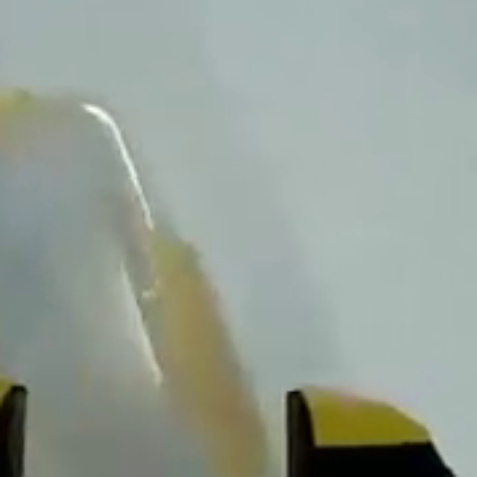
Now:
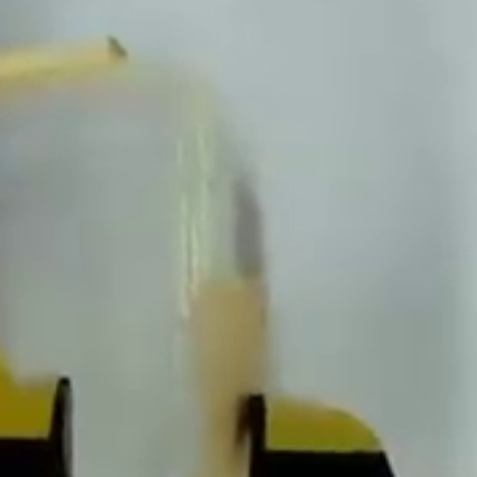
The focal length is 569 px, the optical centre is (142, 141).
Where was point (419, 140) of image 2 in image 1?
[291, 144]
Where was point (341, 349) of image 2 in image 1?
[281, 343]
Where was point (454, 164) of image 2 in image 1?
[328, 155]
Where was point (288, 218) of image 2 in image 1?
[194, 242]
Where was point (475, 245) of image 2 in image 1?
[370, 216]
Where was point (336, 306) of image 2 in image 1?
[263, 306]
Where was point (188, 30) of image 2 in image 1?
[61, 104]
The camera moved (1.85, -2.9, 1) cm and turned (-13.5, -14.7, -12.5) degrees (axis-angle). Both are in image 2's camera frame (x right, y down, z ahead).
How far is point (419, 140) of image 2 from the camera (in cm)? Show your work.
Same point in image 1: (291, 144)
Lens distortion: too large to triangulate
Depth by eye ≈ 18.7 cm
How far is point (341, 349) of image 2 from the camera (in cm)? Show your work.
Same point in image 1: (281, 343)
Lens distortion: too large to triangulate
Depth by eye ≈ 17.9 cm
